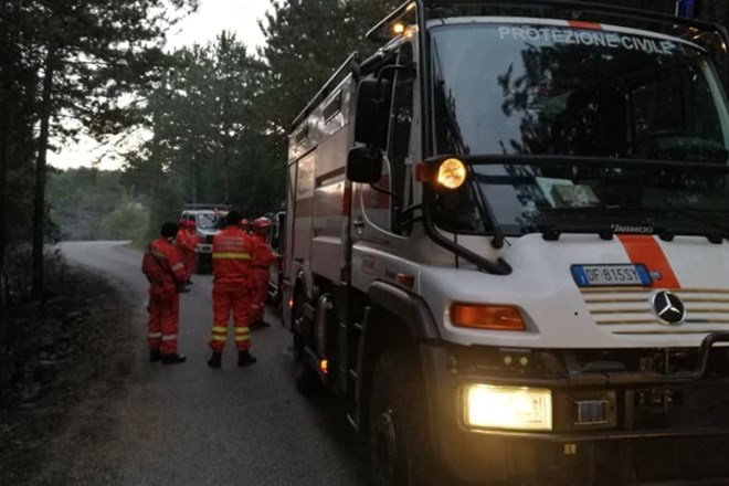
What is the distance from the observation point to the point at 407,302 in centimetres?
310

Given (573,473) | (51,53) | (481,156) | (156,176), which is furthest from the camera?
(156,176)

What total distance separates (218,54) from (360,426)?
162 ft

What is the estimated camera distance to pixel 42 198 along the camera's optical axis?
18.0 m

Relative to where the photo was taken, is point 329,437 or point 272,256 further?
point 272,256

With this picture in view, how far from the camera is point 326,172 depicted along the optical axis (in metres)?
5.84

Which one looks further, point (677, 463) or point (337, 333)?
point (337, 333)

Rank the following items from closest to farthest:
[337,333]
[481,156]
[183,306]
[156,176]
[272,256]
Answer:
[481,156] → [337,333] → [272,256] → [183,306] → [156,176]

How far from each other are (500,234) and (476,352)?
21.0 inches

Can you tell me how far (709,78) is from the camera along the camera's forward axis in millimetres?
3801

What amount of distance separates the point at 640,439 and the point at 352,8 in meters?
17.2

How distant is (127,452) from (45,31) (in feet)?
21.7

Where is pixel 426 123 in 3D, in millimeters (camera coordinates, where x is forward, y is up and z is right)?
(3242, 572, 298)

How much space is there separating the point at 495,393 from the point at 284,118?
22136 millimetres

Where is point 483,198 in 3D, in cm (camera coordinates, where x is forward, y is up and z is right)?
(300, 20, 52)

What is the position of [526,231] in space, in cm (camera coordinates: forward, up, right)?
(293, 5, 70)

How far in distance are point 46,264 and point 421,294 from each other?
23021 millimetres

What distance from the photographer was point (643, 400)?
2623mm

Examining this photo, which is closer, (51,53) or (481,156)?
(481,156)

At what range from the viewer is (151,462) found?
16.4ft

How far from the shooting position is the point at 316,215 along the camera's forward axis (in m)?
6.25

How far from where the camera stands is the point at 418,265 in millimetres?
3219

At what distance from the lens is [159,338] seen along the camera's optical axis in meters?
8.52
